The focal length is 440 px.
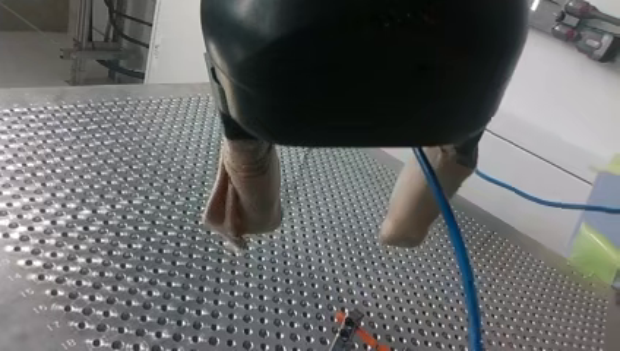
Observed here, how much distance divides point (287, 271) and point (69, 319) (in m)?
0.21

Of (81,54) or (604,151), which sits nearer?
(604,151)

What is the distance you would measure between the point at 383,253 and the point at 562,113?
29.87 inches

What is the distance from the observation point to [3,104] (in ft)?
1.82

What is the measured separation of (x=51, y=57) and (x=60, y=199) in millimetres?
2284

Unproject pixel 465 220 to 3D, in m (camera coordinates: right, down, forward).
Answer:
(0.247, 0.051, 0.731)

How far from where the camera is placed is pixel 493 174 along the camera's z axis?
1.18m

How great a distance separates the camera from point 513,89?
1.12 metres

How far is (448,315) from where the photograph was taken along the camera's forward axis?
0.50 meters

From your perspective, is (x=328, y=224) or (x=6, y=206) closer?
(x=6, y=206)

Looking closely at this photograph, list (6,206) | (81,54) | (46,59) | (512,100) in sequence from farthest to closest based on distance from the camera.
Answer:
(46,59) → (81,54) → (512,100) → (6,206)

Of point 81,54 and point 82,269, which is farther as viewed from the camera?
point 81,54

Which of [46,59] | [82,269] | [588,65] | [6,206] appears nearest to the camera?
[82,269]

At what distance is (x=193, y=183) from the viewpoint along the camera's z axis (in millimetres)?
551

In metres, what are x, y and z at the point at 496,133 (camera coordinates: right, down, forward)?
(0.471, -0.144, 1.157)

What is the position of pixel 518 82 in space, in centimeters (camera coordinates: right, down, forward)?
(50.4, -26.5, 110.7)

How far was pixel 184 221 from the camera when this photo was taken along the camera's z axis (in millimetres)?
485

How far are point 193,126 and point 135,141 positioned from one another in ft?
0.36

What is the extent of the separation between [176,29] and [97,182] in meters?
1.46

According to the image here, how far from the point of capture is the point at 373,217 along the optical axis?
63.5cm

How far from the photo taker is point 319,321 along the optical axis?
42.1 cm

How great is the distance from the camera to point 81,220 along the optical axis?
1.410 ft

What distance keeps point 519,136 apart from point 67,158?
1.02 m
